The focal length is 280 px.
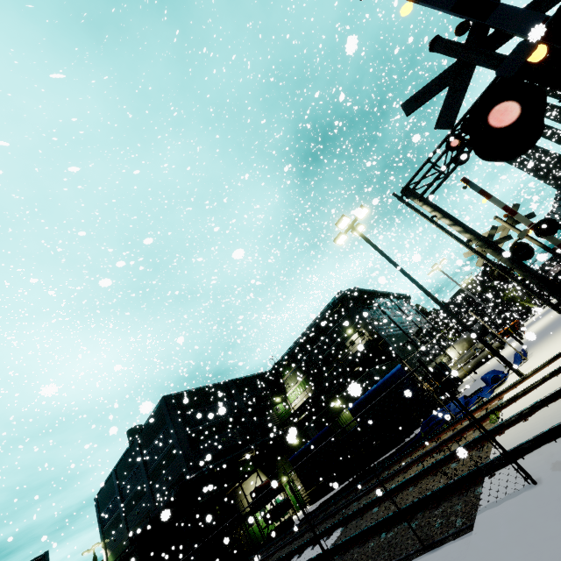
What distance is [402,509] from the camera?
5895 millimetres

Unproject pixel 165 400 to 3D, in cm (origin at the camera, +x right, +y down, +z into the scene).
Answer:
(-1169, 1214, 2845)

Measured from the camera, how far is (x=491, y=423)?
779 centimetres

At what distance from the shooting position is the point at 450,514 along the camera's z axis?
4.85 m

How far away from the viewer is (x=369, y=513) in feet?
26.9

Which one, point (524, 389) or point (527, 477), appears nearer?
point (527, 477)

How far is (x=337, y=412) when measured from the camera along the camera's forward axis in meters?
24.9

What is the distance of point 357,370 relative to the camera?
30.5 meters

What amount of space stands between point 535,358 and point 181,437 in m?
27.5

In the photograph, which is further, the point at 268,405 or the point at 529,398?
the point at 268,405

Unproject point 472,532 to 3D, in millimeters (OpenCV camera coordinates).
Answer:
(2835, 3731, 4152)

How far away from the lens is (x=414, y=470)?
9297 millimetres

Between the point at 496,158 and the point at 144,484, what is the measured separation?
39587 mm

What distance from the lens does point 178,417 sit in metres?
27.9

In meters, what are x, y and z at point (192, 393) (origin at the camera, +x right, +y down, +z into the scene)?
(-9.75, 12.47, 31.05)

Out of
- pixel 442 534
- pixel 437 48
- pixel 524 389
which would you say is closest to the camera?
pixel 437 48

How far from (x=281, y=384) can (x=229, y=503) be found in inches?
686

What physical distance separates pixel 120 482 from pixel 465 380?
41177 mm

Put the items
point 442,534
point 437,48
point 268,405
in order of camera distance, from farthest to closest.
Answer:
point 268,405
point 442,534
point 437,48

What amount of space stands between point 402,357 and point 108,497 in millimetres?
40765

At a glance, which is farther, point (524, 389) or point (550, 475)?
point (524, 389)

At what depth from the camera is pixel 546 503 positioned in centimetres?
329

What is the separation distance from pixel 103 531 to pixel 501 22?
54.7 m
